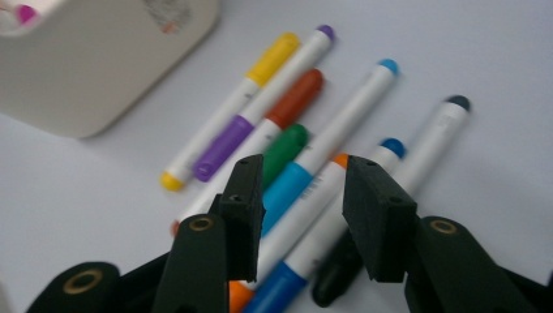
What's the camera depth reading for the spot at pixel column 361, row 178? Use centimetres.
Around 8.6 cm
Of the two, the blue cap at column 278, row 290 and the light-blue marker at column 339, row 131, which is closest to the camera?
The blue cap
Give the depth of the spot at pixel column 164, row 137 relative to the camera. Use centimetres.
Around 20.7 cm
